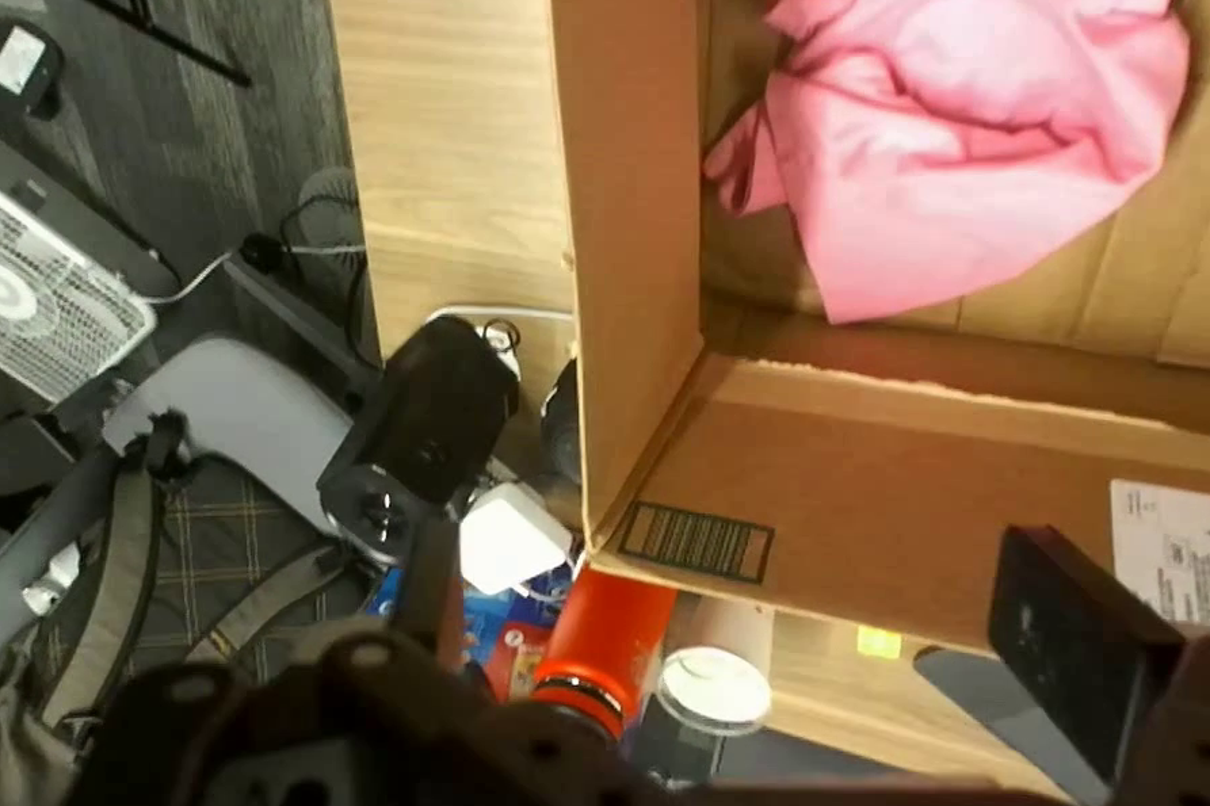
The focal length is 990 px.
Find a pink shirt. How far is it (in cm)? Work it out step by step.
Position in the image: (973, 132)
Edges: (733, 125), (1171, 125)
Span in pixels = 1171 - 733 = 438 px
Physical span ≈ 22.8 cm
Distance = focal length * physical span / span in pixels = 990 * 22.8 / 438 = 51.5 cm
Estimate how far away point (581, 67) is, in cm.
37.4
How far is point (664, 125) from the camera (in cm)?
47.7
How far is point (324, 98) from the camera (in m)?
1.648
